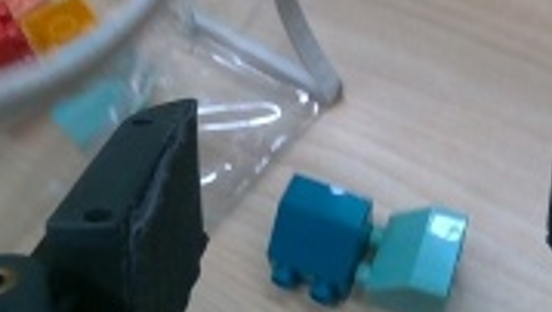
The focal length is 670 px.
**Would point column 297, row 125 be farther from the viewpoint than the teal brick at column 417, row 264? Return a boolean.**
True

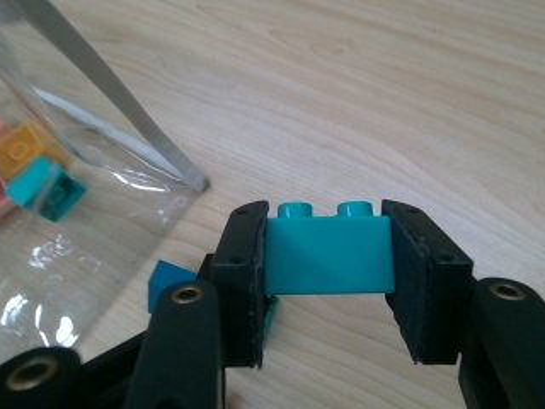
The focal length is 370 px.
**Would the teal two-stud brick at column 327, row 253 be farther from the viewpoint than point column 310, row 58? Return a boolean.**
False

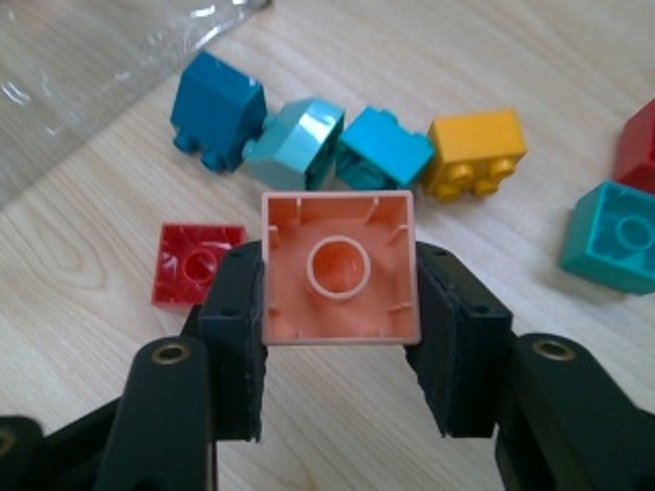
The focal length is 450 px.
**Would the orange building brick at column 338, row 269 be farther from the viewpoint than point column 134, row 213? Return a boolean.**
False

